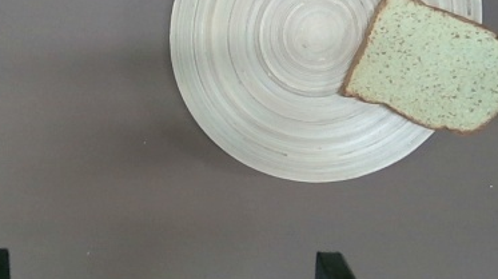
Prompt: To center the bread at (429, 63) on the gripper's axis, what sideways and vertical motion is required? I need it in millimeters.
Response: Right by 229 millimetres and up by 36 millimetres

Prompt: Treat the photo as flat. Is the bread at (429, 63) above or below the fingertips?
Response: Above

